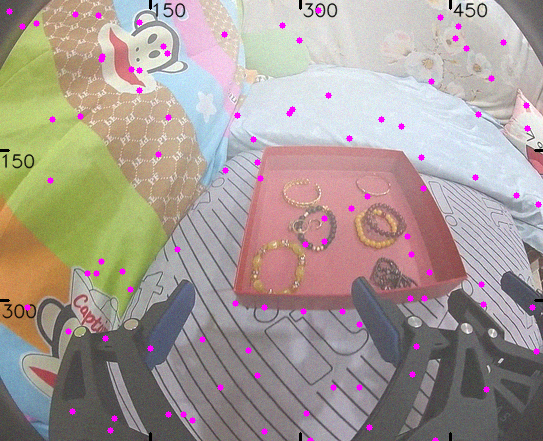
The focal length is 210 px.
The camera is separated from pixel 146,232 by 245 millimeters.
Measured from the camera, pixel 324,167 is 339 millimeters away.
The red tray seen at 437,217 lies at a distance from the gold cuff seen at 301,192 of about 202 millimeters.
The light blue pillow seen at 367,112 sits 436 millimeters from the camera.
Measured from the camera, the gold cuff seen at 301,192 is 313 millimeters away.
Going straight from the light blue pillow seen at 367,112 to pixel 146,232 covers 535 millimeters.
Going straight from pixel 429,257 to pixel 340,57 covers 1037 millimeters.
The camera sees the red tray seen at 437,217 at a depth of 202 millimeters.
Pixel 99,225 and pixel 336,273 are 302 millimeters apart.
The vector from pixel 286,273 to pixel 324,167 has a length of 200 millimeters.
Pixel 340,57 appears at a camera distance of 763 millimeters.
